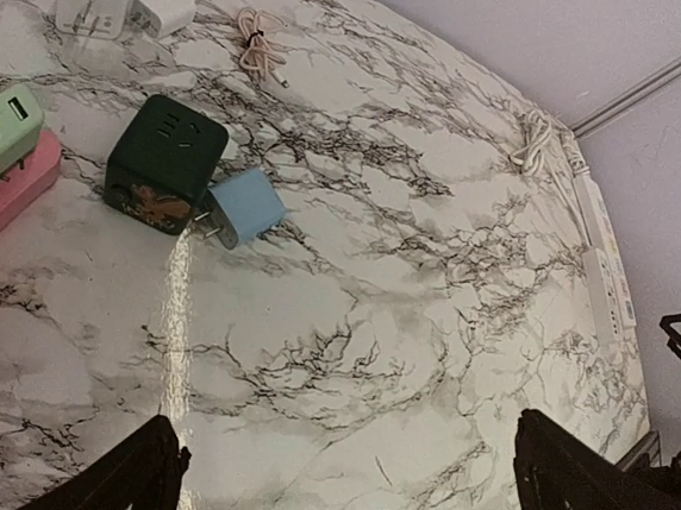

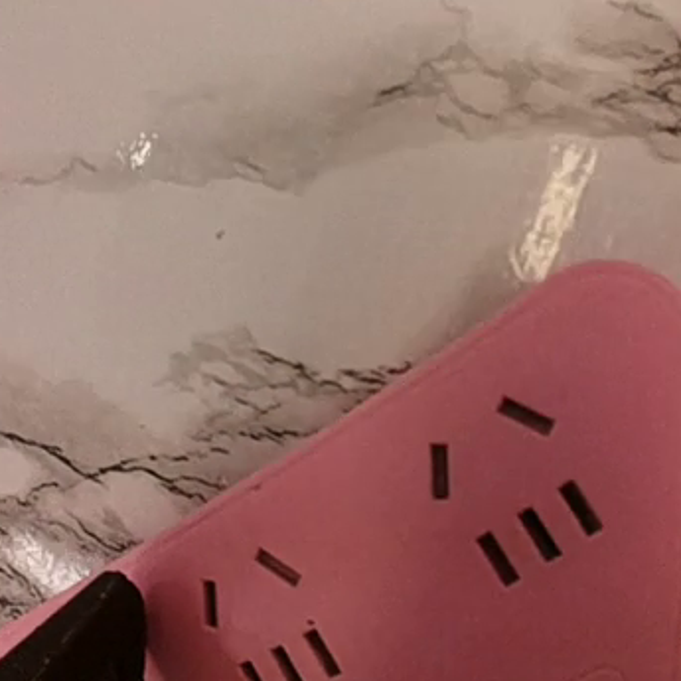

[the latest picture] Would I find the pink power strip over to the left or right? right
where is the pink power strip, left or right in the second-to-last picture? left
